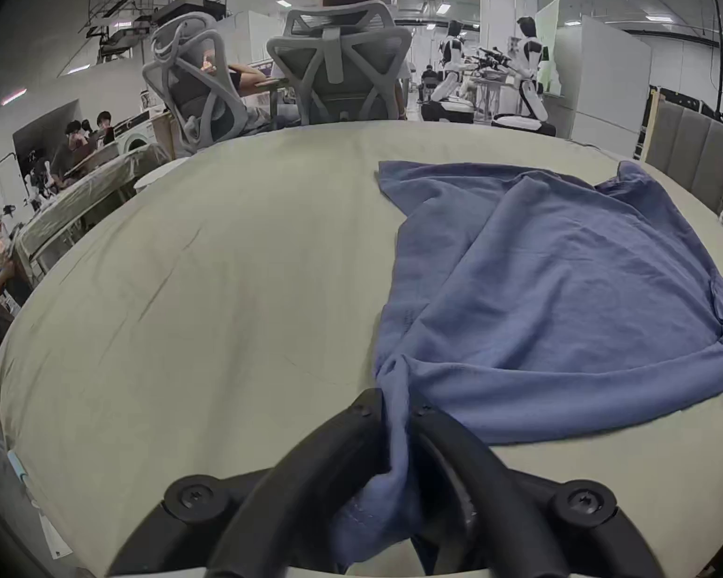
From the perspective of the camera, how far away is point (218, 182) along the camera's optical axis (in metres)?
0.461

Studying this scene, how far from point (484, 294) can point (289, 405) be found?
0.485ft

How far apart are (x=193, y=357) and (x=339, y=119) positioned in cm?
109.3

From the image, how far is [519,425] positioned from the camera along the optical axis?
0.106m

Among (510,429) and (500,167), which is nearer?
(510,429)

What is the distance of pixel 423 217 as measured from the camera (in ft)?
0.835

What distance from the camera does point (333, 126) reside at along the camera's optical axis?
797 millimetres

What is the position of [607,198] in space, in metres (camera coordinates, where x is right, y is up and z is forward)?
(0.376, 0.138, 0.274)

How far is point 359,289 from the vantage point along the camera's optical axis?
8.06 inches

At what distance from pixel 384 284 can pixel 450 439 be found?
143 millimetres

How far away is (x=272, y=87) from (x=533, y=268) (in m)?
1.499

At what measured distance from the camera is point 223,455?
119 millimetres

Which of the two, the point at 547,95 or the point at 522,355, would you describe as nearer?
the point at 522,355

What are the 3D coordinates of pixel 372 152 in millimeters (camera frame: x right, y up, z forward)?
(17, 274, 489)

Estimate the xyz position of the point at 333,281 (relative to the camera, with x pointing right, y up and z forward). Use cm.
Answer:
(-2.3, 0.6, 21.3)

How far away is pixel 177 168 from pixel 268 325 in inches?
33.48

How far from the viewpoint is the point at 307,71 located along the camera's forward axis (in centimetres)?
78.6

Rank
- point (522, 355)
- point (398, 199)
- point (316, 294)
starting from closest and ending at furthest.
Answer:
point (522, 355)
point (316, 294)
point (398, 199)

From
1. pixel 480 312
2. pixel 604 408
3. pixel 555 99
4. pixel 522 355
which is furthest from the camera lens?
pixel 555 99

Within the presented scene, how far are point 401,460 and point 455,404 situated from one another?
0.159ft

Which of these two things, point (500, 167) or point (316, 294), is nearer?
point (316, 294)

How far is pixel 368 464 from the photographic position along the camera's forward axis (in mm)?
79

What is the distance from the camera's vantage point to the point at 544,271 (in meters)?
0.192
